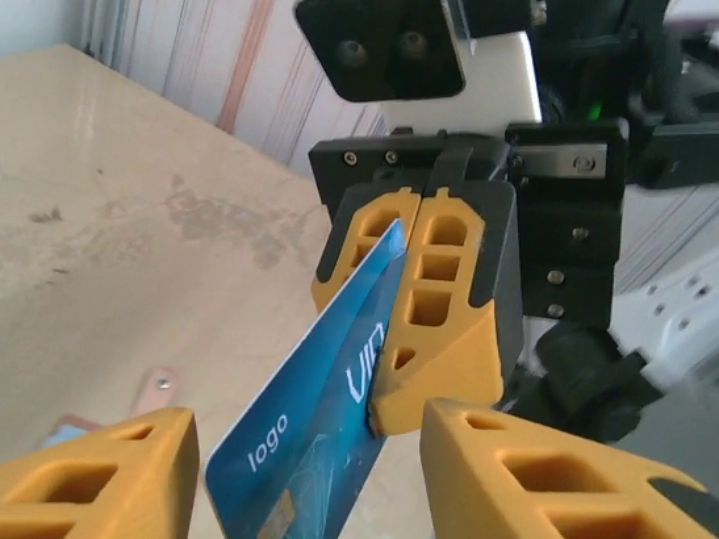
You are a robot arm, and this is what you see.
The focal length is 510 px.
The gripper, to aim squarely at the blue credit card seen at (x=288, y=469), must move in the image down.
